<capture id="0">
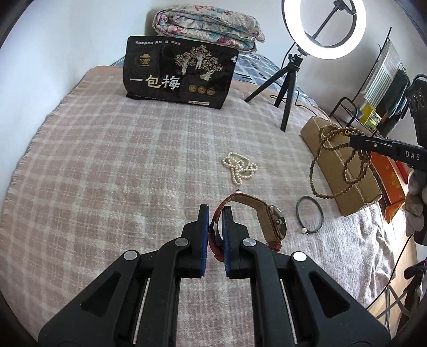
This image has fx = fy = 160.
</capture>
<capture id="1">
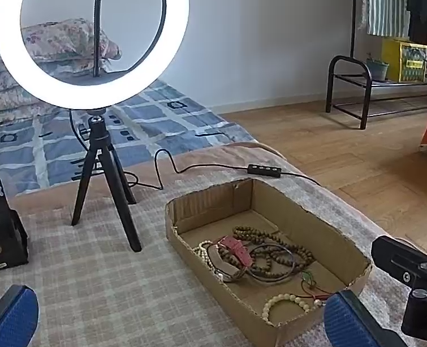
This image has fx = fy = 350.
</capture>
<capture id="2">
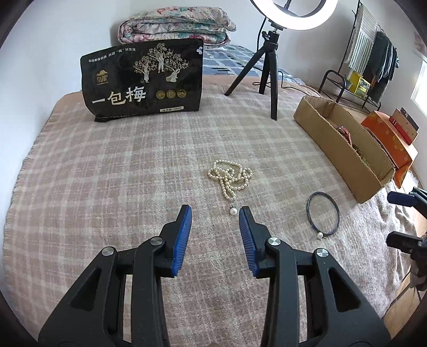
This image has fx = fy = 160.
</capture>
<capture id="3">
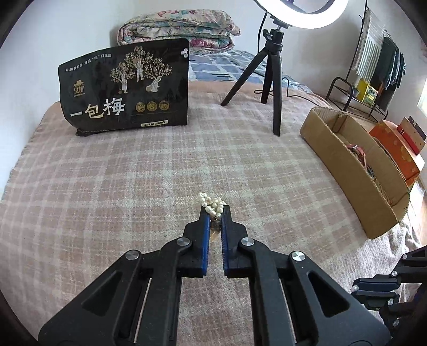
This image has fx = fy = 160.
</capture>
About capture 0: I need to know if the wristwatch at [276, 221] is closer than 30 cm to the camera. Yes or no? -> Yes.
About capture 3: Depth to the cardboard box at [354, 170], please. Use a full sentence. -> Judging by eye, the cardboard box at [354, 170] is 17.6 cm from the camera.
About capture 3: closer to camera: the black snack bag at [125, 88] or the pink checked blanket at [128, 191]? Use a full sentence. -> Measured from the camera, the closer of the black snack bag at [125, 88] and the pink checked blanket at [128, 191] is the pink checked blanket.
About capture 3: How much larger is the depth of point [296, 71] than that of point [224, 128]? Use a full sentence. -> The front-to-back separation from point [224, 128] back to point [296, 71] is 119.3 cm.
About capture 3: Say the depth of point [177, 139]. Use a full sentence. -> The z-distance from the camera to point [177, 139] is 24.7 cm.
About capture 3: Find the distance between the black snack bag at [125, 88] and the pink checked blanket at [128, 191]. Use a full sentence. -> The 3D distance between the black snack bag at [125, 88] and the pink checked blanket at [128, 191] comes to 15.9 cm.
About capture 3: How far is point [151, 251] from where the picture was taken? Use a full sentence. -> The depth at point [151, 251] is 13.7 cm.
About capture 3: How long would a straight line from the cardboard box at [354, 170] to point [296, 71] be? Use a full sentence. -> A straight line from the cardboard box at [354, 170] to point [296, 71] would be 184.8 cm long.
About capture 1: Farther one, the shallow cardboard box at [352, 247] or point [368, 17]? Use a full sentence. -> Of the shallow cardboard box at [352, 247] and point [368, 17], the one farther from the camera is point [368, 17].
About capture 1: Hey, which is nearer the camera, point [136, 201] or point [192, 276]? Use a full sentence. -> Of point [136, 201] and point [192, 276], nearest the camera position is point [192, 276].
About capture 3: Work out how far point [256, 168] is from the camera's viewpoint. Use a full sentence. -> The distance between the lens and point [256, 168] is 22.4 cm.
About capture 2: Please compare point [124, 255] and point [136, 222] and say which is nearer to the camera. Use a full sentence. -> Of point [124, 255] and point [136, 222], the shallower in depth is point [124, 255].
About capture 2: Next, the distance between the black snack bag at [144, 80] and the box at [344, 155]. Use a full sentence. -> In the real scene, the black snack bag at [144, 80] and the box at [344, 155] are separated by 38.7 cm, point to point.
